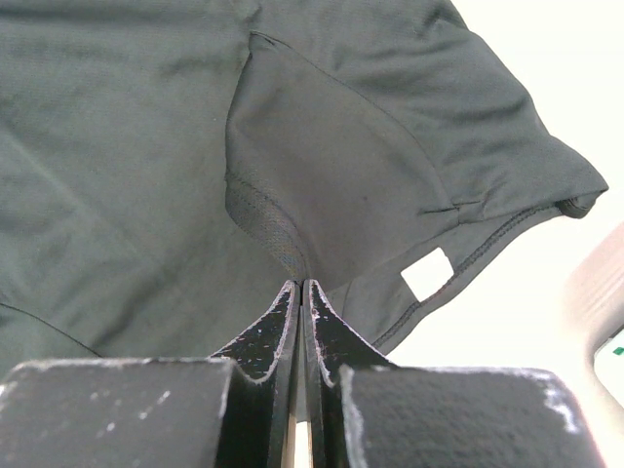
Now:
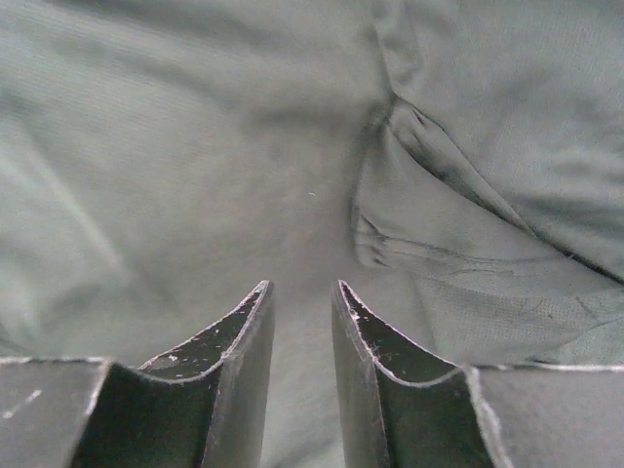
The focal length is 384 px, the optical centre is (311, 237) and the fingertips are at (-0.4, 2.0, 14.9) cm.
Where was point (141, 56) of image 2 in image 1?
[71, 46]
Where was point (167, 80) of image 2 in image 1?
[91, 58]
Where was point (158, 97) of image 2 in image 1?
[89, 73]
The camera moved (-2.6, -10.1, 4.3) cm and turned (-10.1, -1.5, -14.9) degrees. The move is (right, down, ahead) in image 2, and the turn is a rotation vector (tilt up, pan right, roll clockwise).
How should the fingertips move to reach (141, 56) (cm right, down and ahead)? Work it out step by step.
In image 1: (71, 46)
Lens distortion: small
Corrected for the turn = (71, 46) rotated by (10.1, 1.5, 14.9) degrees = (127, -107)
Shift in y = -107 - 56 = -163 px
Pixels from centre = -107 - 237 = -344 px
Depth = (focal length · move down - pixels from centre · move ahead) / shift = (384 · (-10.1) - (-344) · 4.3) / (-163) = (-3878.4 - (-1479.2)) / (-163) = -2399.2 / (-163) = 14.7 cm
Right of the camera = (x - centre x) · depth / focal length = (141 - 311) · 14.7 / 384 = -6.5 cm
Down from the camera = (y - centre y) · depth / focal length = (56 - 237) · 14.7 / 384 = -6.9 cm
From the fingertips = (right, down, depth) - fingertips = (-6.5, -6.9, 14.7) - (-0.4, 2.0, 14.9) = (-6.1, -8.9, -0.2) cm
Between the fingers? no
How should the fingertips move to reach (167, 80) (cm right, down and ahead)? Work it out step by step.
In image 1: (91, 58)
Lens distortion: small
Corrected for the turn = (91, 58) rotated by (10.1, 1.5, 14.9) degrees = (147, -86)
Shift in y = -86 - 80 = -166 px
Pixels from centre = -86 - 237 = -323 px
Depth = (focal length · move down - pixels from centre · move ahead) / shift = (384 · (-10.1) - (-323) · 4.3) / (-166) = (-3878.4 - (-1388.9)) / (-166) = -2489.5 / (-166) = 15.0 cm
Right of the camera = (x - centre x) · depth / focal length = (167 - 311) · 15.0 / 384 = -5.6 cm
Down from the camera = (y - centre y) · depth / focal length = (80 - 237) · 15.0 / 384 = -6.1 cm
From the fingertips = (right, down, depth) - fingertips = (-5.6, -6.1, 15.0) - (-0.4, 2.0, 14.9) = (-5.2, -8.1, 0.1) cm
Between the fingers? no
